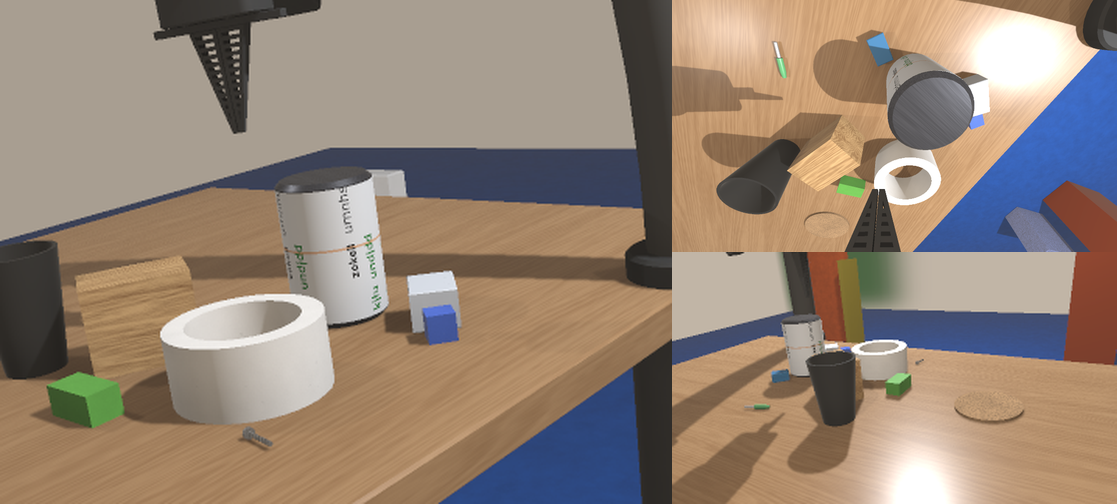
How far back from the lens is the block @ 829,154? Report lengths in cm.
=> about 21.1 centimeters
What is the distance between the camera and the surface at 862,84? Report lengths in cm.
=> about 23.6 centimeters
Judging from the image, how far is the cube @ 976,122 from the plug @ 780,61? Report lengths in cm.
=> about 27.4 centimeters
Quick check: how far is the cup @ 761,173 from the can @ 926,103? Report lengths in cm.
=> about 21.0 centimeters
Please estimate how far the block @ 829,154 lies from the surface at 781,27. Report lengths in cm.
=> about 15.8 centimeters
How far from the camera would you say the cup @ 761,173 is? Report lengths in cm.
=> about 20.4 centimeters
